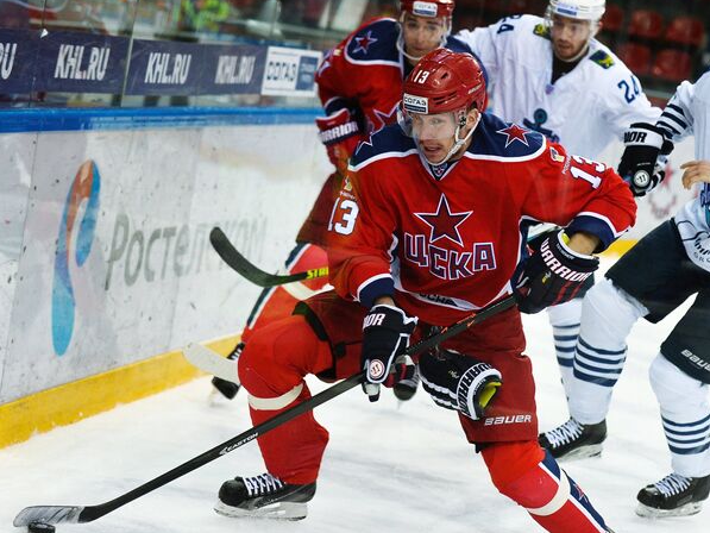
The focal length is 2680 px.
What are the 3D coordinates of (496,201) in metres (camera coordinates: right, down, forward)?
(0.30, -0.14, 5.58)

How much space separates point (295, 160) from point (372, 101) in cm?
182

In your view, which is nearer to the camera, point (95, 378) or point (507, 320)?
point (507, 320)

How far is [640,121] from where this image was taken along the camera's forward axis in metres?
7.40

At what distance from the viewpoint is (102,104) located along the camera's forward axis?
284 inches

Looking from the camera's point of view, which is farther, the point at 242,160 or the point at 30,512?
the point at 242,160

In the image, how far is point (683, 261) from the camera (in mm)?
6869

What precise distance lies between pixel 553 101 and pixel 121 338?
59.7 inches

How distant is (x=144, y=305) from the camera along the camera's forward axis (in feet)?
25.8

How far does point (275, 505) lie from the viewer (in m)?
6.05

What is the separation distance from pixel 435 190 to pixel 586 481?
6.73 feet

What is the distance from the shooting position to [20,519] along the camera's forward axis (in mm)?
5510

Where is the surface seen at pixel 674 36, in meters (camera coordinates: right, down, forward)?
(1.88, -1.35, 15.74)

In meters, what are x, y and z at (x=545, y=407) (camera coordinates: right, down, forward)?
(0.63, 0.46, 8.82)

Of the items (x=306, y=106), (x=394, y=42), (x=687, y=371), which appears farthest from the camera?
(x=306, y=106)

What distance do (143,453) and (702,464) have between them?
1.45 m

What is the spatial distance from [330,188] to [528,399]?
2.69 metres

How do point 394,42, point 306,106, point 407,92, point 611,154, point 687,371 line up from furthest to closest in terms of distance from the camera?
point 611,154, point 306,106, point 394,42, point 687,371, point 407,92

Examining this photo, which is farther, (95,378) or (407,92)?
(95,378)

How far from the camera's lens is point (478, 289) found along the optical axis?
587 cm

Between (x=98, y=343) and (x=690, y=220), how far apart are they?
1695mm

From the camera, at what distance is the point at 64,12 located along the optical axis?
6666mm

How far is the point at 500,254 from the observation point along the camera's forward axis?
5.72 meters
